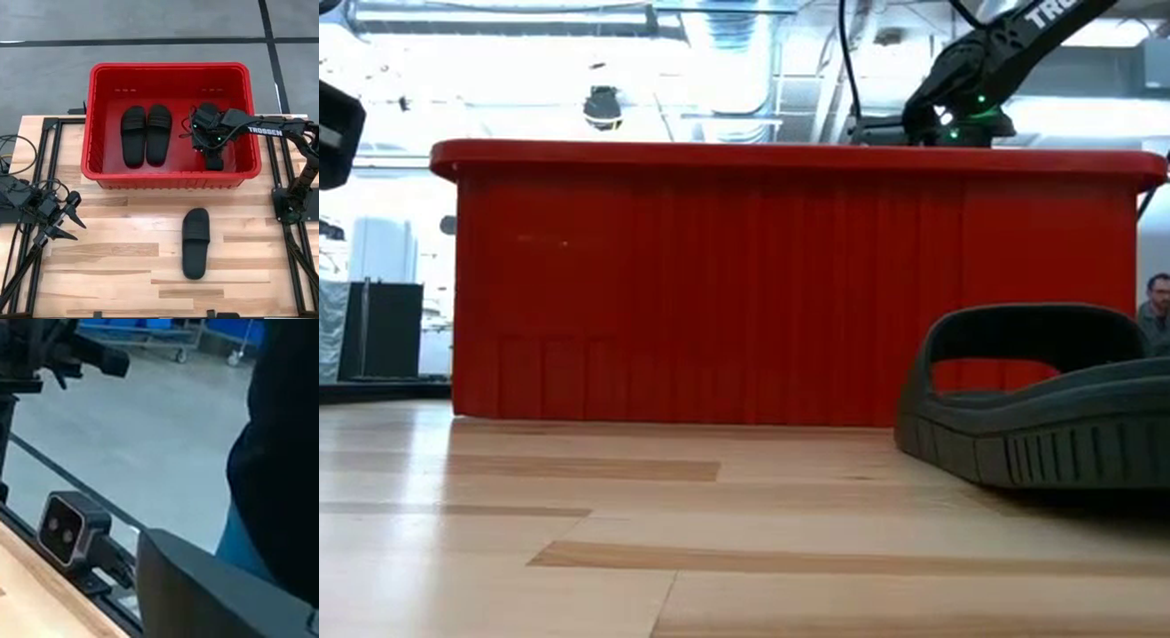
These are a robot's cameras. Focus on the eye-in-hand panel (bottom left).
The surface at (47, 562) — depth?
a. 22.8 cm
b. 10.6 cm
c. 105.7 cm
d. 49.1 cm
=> d
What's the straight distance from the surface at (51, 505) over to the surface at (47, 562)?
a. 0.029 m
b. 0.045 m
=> b
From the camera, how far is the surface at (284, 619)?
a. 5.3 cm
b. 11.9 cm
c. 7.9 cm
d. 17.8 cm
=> c
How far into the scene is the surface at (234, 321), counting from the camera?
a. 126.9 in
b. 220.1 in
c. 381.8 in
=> b
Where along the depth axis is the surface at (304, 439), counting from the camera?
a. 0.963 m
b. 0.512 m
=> b
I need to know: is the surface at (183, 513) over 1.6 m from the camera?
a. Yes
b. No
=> a
